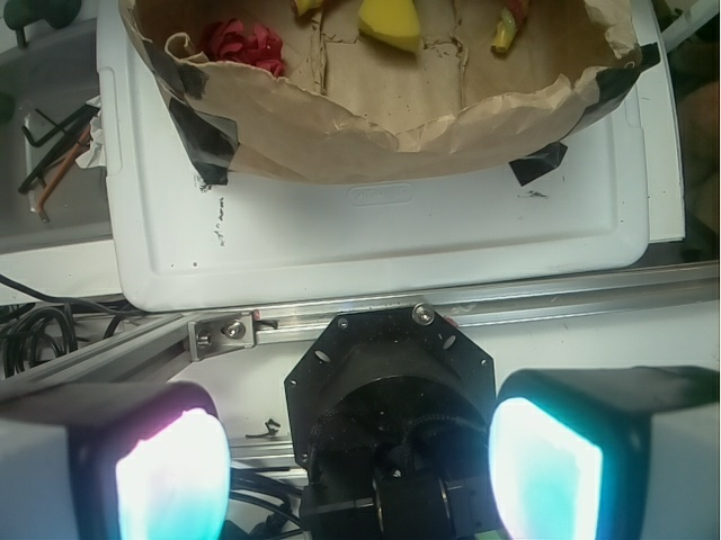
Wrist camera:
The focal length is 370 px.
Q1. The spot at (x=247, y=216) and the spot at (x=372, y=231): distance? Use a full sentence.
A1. Measured point to point, the spot at (x=247, y=216) and the spot at (x=372, y=231) are 0.102 meters apart.

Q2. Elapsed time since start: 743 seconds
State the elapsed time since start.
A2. The elapsed time since start is 743 seconds.

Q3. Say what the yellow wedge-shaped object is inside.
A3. The brown paper container

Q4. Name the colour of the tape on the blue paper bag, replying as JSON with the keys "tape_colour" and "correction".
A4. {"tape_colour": "black", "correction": "The paper bag is brown, not blue."}

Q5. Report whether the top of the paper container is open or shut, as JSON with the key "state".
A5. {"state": "open"}

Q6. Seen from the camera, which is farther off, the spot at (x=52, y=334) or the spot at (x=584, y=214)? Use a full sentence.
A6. Of the spot at (x=52, y=334) and the spot at (x=584, y=214), the one sitting further away is the spot at (x=52, y=334).

